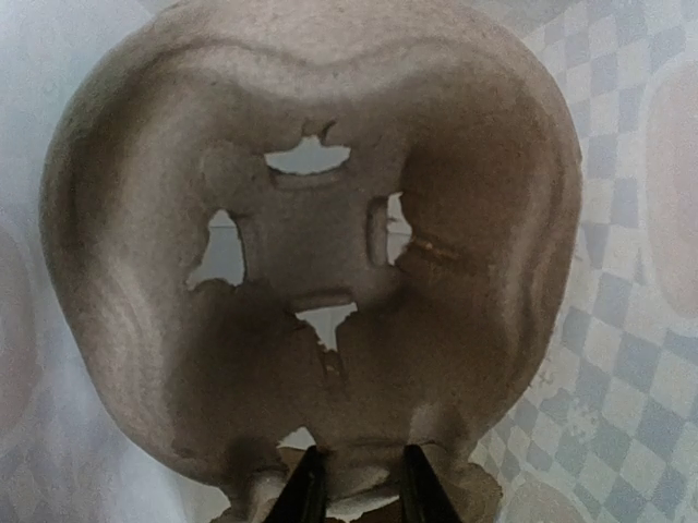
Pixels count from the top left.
Point (544, 179) appears at a camera distance of 0.065 m.
The scene depth at point (345, 216) is 0.096 m.
As the crow flies, point (332, 432) to point (405, 260) is 0.050 m.
Between point (405, 260) and point (548, 236), the one that comes first in depth is point (548, 236).
Point (345, 216) and point (482, 309) are 0.043 m apart.
